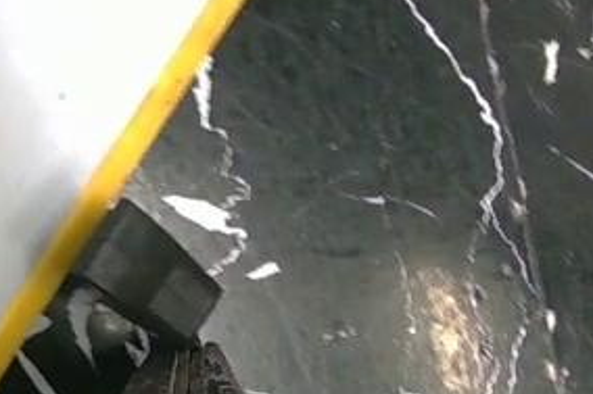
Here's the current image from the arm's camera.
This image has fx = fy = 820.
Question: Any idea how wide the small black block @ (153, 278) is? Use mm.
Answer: 15 mm.

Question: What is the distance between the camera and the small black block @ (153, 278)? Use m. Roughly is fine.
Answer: 0.14 m.

